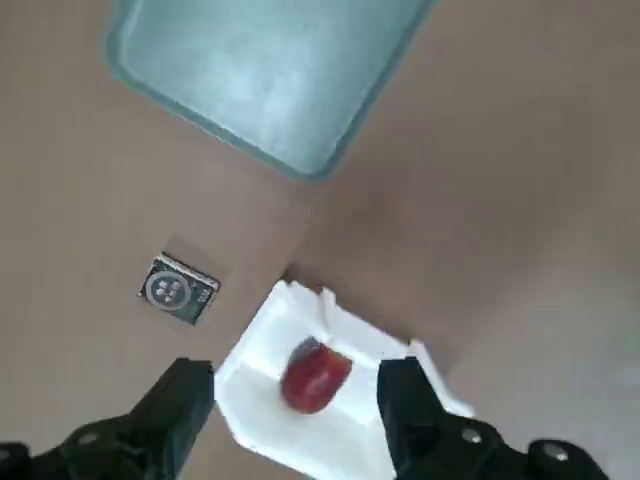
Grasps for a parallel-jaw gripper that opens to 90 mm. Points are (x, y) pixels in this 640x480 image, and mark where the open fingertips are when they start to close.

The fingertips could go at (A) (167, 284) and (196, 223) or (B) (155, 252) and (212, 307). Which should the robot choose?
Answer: B

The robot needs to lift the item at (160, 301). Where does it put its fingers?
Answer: [[147, 266], [210, 309]]

